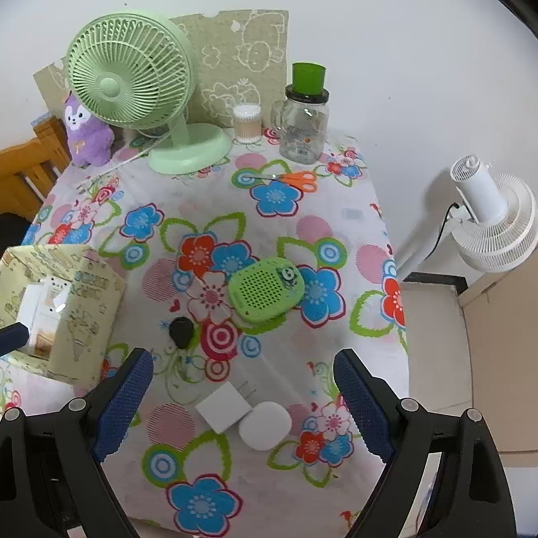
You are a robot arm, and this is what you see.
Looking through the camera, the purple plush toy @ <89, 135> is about 0.414 metres away.
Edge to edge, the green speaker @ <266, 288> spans 0.092 metres.
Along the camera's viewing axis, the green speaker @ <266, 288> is 0.312 metres out.
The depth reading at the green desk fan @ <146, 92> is 0.249 metres.
